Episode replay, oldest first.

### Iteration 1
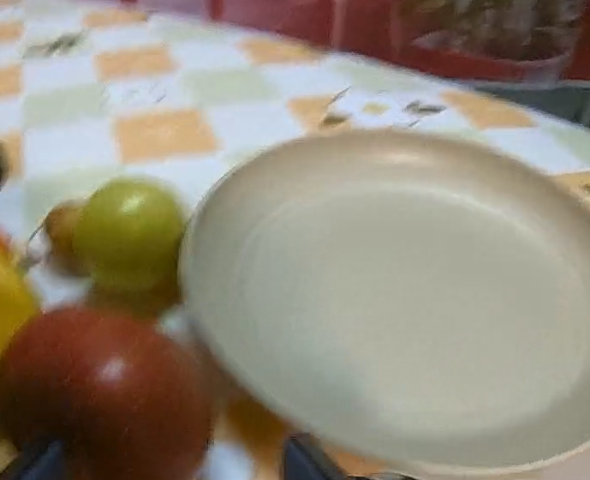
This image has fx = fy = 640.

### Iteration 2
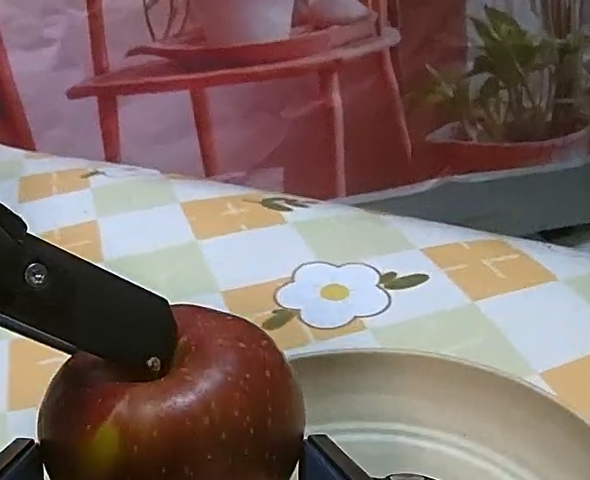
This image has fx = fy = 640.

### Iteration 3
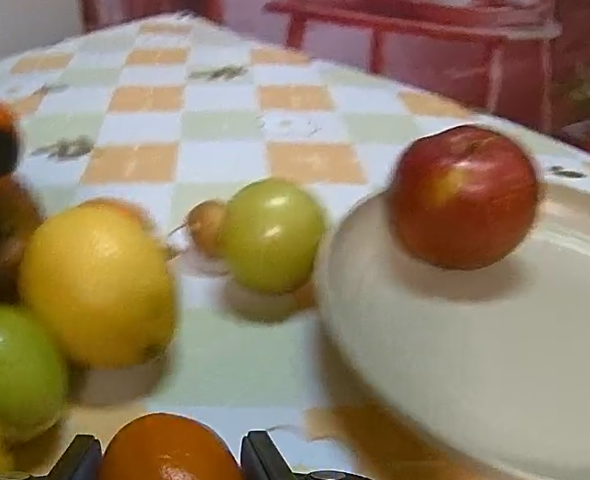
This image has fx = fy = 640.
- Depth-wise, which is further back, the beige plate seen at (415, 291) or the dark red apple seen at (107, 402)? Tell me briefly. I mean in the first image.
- The beige plate is the more distant one.
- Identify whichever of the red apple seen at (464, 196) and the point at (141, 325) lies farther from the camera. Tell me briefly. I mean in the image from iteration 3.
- My answer is the red apple seen at (464, 196).
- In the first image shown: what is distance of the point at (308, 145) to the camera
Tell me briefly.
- Maybe 30.8 centimetres.
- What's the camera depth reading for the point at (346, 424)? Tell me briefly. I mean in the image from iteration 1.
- I'd say 20.8 centimetres.
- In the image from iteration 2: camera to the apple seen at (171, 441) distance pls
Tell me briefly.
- The depth is 12.0 centimetres.
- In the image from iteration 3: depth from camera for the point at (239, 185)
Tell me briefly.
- It's roughly 35.2 centimetres from the lens.
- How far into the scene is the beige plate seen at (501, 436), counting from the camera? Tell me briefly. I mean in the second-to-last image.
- That's 20.6 centimetres.
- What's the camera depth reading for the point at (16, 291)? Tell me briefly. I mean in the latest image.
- 22.9 centimetres or so.
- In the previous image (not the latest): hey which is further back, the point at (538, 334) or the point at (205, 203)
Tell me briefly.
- I think the point at (205, 203).
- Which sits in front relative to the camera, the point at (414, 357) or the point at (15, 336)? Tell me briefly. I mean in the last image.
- the point at (15, 336)
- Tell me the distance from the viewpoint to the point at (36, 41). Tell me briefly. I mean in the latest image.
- Maybe 116.8 centimetres.
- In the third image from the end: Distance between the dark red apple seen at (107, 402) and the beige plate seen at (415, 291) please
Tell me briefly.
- Roughly 15.0 centimetres.
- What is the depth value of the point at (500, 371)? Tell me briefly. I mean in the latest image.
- The depth is 23.2 centimetres.
